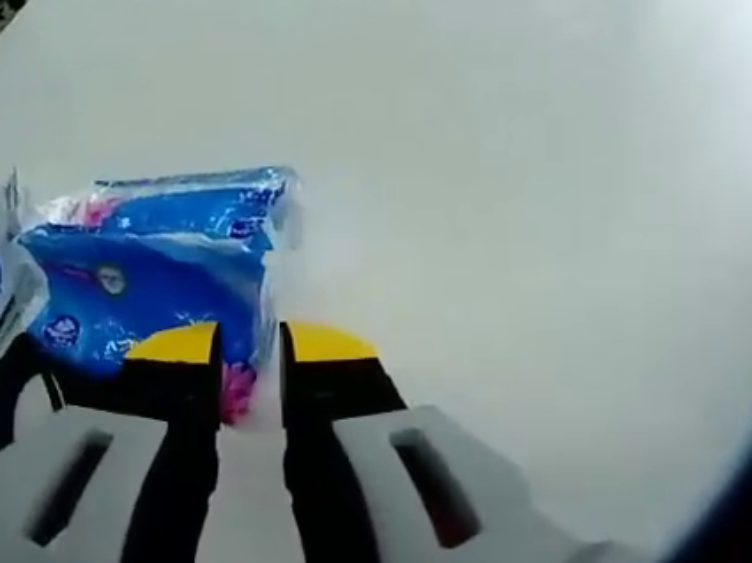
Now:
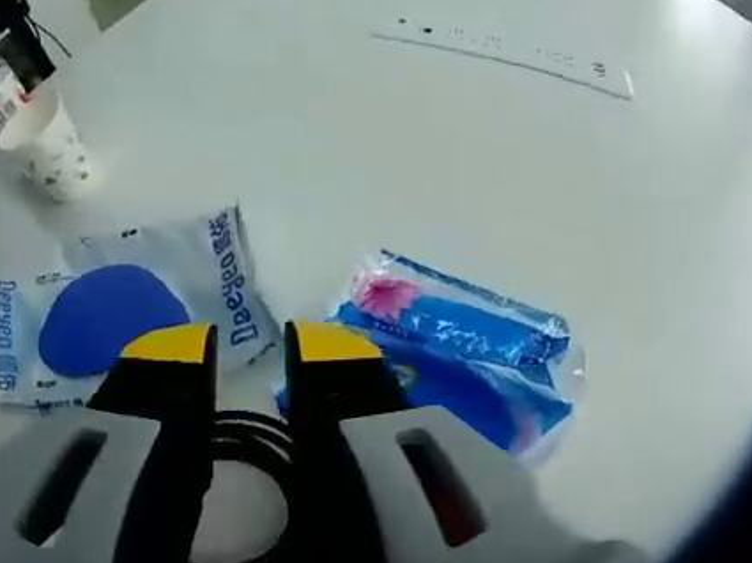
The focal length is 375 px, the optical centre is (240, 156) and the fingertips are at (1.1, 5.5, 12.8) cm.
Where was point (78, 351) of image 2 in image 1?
out of view
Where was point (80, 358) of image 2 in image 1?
out of view
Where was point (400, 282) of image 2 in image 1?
[110, 199]
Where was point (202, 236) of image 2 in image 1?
[2, 201]
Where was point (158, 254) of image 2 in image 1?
out of view
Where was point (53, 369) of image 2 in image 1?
out of view
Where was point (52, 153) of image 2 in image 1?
out of view
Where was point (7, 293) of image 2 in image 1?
out of view
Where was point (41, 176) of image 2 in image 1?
out of view
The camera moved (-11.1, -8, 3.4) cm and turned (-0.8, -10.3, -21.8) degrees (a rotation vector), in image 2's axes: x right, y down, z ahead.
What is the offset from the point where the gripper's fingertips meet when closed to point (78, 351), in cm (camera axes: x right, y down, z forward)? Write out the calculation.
Same point in image 1: out of view, so can't triangulate
Depth ≈ 19.8 cm
Right of the camera ≈ -10.3 cm
Down from the camera ≈ 12.4 cm
From the fingertips = (right, down, depth) - fingertips = (-10.3, 12.4, 19.8) - (1.1, 5.5, 12.8) = (-11.4, 6.9, 7.0) cm
Between the fingers? no
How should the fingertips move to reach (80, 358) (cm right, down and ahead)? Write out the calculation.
Same point in image 1: out of view, so can't triangulate
Depth ≈ 19.5 cm
Right of the camera ≈ -10.1 cm
Down from the camera ≈ 12.8 cm
From the fingertips = (right, down, depth) - fingertips = (-10.1, 12.8, 19.5) - (1.1, 5.5, 12.8) = (-11.2, 7.3, 6.7) cm
Between the fingers? no
